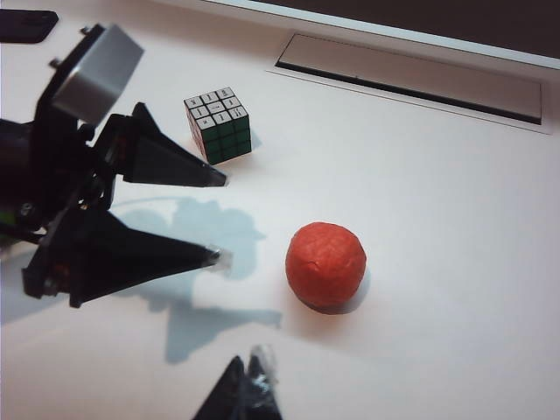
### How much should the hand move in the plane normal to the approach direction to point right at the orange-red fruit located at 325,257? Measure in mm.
right: 38mm, down: 122mm

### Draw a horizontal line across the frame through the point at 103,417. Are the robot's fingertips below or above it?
above

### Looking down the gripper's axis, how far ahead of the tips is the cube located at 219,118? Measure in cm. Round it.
36cm

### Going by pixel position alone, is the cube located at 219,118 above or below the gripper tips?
above

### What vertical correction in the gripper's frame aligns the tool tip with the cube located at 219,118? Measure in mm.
down: 62mm

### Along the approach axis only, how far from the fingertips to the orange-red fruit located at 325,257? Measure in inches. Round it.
8in

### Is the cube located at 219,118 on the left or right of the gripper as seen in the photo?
left

